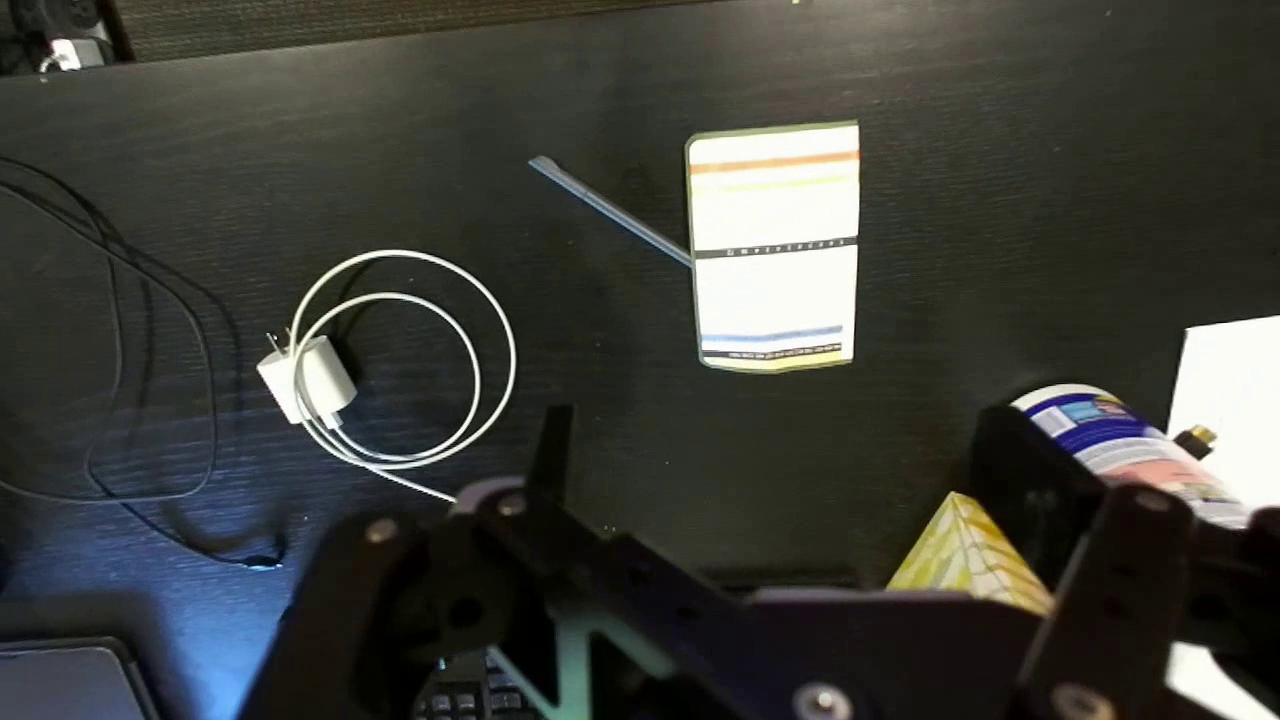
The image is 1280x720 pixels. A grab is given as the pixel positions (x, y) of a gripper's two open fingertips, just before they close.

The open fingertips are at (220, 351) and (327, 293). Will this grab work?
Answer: No

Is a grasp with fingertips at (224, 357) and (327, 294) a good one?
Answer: No

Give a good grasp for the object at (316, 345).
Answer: [[256, 395], [368, 342]]

